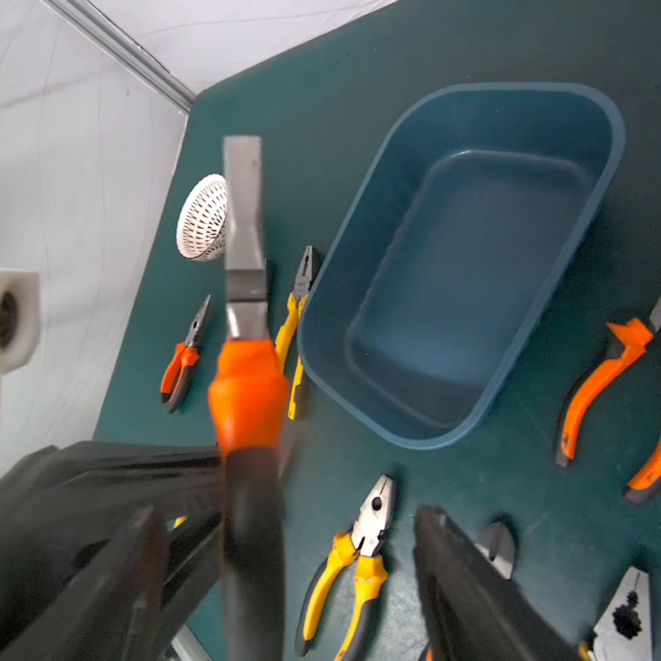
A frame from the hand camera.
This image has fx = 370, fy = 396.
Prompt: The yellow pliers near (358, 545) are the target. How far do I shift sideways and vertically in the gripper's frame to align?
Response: right 6.2 cm, down 19.7 cm

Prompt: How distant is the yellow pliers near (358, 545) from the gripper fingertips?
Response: about 24.4 cm

